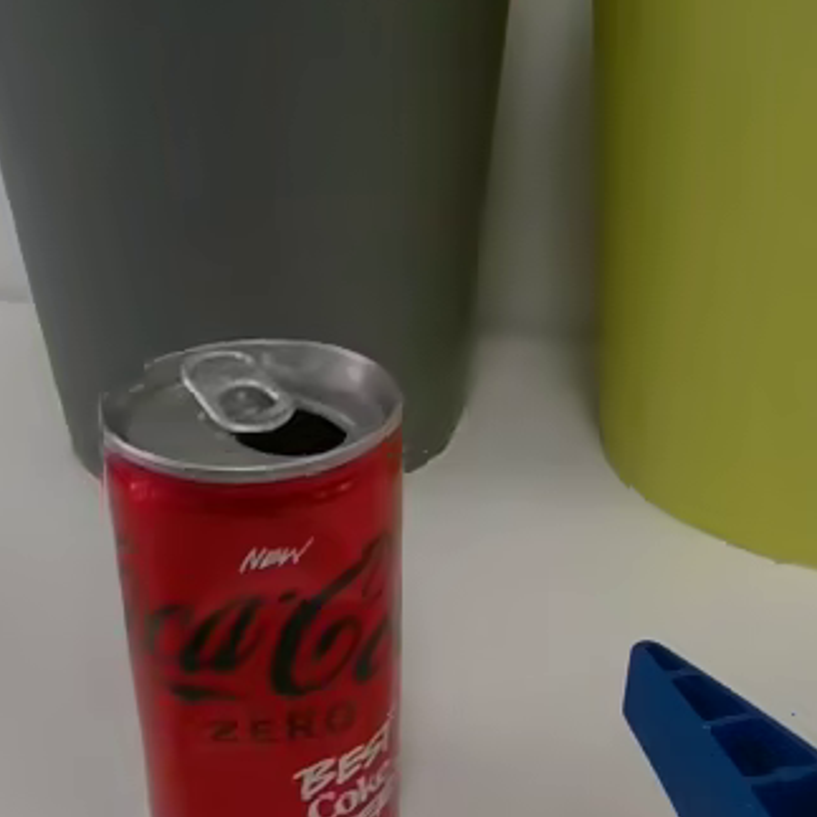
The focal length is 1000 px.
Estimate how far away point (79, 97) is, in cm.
27.8
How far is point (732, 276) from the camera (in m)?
0.275
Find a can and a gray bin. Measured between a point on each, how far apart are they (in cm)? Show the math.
Can: pixel (254, 529), depth: about 15.2 cm
Gray bin: pixel (216, 24), depth: about 25.9 cm
Offset in the image plane: about 11.8 cm
Depth offset = 25.9 - 15.2 = 10.7 cm
Straight-line distance = sqrt(offset in the image plane^2 + depth offset^2) = sqrt(11.8^2 + 10.7^2) = 15.9 cm
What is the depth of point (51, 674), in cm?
26.7
